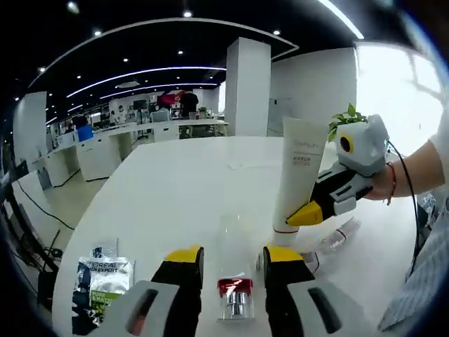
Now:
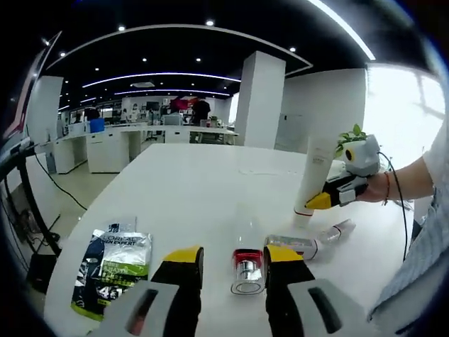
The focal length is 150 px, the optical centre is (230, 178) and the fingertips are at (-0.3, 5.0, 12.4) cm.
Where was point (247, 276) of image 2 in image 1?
[231, 310]
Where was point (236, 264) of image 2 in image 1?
[221, 295]
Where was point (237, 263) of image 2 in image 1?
[222, 294]
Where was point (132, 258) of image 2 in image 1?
[116, 287]
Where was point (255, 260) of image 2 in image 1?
[240, 289]
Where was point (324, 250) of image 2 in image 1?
[327, 262]
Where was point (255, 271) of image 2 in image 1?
[242, 304]
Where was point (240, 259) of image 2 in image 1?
[225, 290]
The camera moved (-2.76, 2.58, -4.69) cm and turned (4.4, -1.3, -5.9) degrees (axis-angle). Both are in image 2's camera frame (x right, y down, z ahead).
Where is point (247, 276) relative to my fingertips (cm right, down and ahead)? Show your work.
Match in image 1: (231, 310)
Lens distortion: too large to triangulate
Depth: about 13.7 cm
Right of the camera: about 1.8 cm
Down from the camera: about 10.6 cm
Offset = (right, down, depth) - fingertips = (1.8, 10.6, 13.7) - (-0.3, 5.0, 12.4) = (2.1, 5.6, 1.3) cm
Between the fingers? no
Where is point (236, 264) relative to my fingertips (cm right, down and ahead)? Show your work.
Match in image 1: (221, 295)
Lens distortion: too large to triangulate
Depth: about 15.6 cm
Right of the camera: about 0.7 cm
Down from the camera: about 10.1 cm
Offset = (right, down, depth) - fingertips = (0.7, 10.1, 15.6) - (-0.3, 5.0, 12.4) = (1.0, 5.1, 3.2) cm
Between the fingers? no
